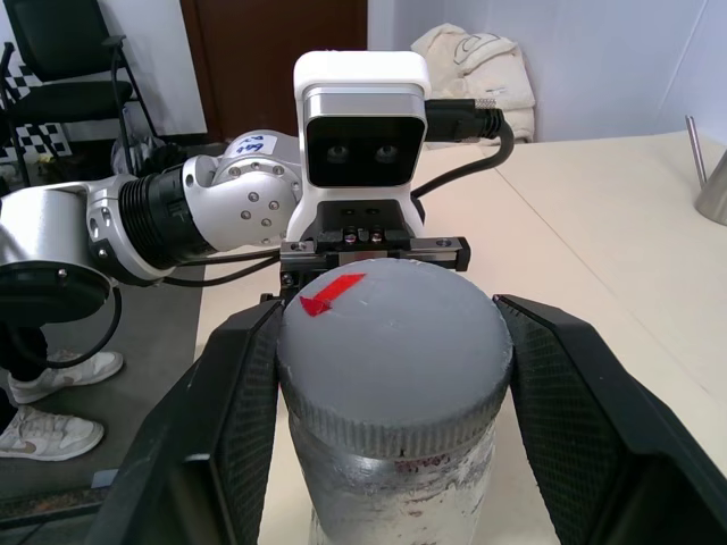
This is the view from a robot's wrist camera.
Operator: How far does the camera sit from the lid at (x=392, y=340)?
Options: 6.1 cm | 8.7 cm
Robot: 8.7 cm
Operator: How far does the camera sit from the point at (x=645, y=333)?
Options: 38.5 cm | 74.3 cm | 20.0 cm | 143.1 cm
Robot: 38.5 cm
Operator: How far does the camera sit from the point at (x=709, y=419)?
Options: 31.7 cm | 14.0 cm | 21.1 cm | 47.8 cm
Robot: 31.7 cm
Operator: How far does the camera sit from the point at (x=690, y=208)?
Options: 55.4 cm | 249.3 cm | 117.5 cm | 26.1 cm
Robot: 55.4 cm
